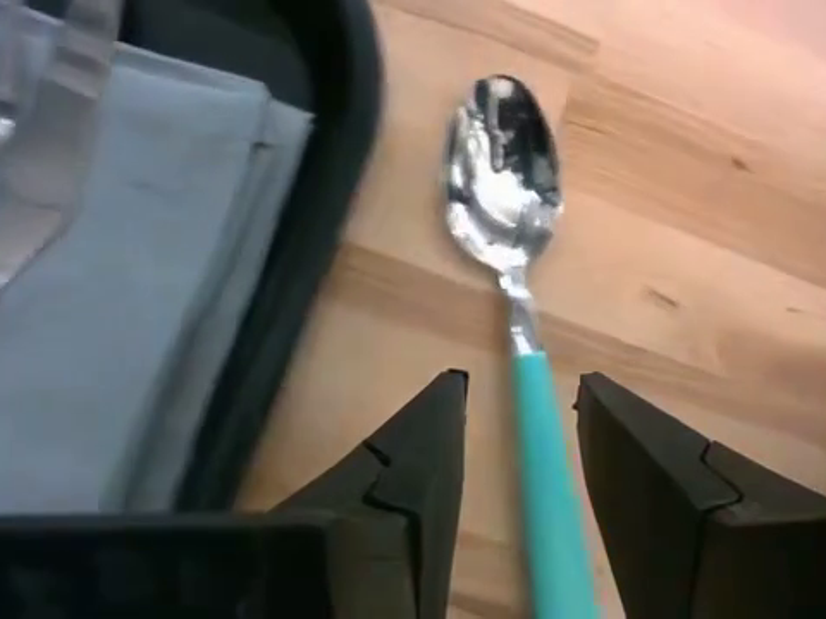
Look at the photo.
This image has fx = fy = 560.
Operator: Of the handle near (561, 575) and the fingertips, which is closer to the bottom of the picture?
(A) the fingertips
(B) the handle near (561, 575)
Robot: B
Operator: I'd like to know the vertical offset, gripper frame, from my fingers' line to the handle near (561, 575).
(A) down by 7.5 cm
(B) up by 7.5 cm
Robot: A
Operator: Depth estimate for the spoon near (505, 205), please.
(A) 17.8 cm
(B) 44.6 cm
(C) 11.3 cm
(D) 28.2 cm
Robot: A
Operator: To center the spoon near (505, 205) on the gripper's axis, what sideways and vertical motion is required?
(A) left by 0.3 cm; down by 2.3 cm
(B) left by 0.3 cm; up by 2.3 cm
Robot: B
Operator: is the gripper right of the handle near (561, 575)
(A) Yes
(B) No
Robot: B
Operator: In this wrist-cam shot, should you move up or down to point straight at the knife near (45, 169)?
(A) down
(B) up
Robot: B
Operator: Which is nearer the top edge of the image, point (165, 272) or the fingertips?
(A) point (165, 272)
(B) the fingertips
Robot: A
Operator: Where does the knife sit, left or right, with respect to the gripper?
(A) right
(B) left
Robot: B
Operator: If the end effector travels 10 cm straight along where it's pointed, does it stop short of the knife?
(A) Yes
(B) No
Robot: B
